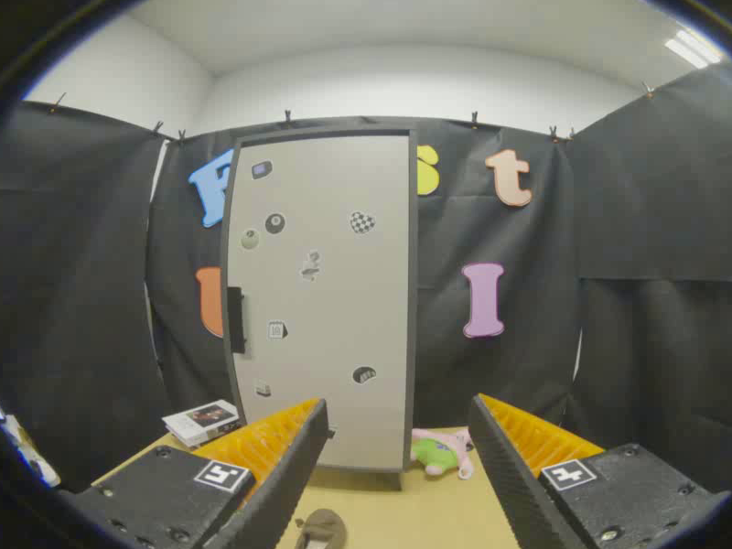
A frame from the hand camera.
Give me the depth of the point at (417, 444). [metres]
0.683 m.
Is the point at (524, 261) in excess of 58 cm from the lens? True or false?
True.
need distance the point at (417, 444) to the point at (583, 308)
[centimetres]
89.8 cm.
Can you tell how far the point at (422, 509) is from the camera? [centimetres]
47.5 cm.
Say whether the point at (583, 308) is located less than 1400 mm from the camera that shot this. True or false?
True.
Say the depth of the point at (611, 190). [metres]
0.796 m.
